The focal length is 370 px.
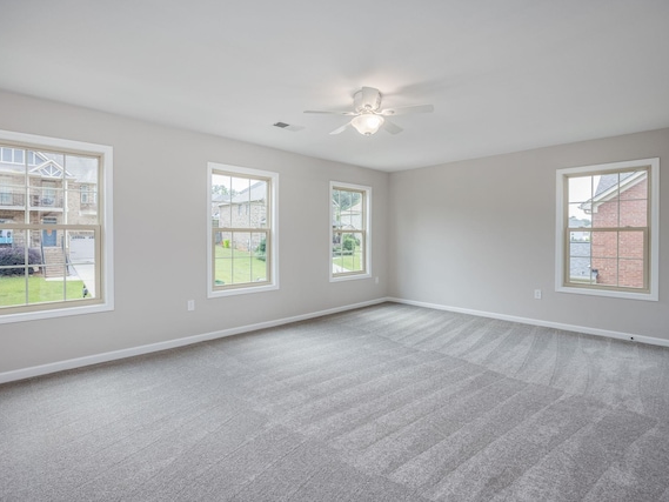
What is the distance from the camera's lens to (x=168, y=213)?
13.9 ft

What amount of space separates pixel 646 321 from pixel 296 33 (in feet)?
16.3

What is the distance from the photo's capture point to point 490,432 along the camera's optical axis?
2426 millimetres

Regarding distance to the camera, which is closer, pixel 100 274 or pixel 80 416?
pixel 80 416

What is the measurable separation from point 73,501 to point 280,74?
2.95m

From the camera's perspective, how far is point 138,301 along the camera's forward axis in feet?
13.2

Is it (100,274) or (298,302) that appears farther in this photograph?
(298,302)

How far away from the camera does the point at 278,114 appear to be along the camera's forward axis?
379 centimetres

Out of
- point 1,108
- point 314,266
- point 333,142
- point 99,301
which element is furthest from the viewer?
point 314,266

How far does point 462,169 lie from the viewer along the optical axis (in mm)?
5963

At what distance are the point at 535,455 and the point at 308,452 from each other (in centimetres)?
136

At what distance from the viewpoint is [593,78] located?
113 inches

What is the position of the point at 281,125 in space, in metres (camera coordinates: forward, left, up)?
(4.13, 0.59, 1.42)

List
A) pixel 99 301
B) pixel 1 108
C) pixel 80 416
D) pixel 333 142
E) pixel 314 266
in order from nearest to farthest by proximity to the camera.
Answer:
pixel 80 416 < pixel 1 108 < pixel 99 301 < pixel 333 142 < pixel 314 266

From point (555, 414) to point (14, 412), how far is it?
13.1ft

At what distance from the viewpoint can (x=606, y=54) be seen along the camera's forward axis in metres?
2.50

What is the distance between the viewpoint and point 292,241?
5.47 m

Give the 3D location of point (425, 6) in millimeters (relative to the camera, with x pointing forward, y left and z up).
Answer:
(2009, -501, 1350)

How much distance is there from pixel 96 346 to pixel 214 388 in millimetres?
1530

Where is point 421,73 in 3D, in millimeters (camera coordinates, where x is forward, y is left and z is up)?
(2801, -671, 1366)

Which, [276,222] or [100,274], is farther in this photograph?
[276,222]

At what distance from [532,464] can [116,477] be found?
231cm

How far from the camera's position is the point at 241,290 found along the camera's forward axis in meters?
4.90
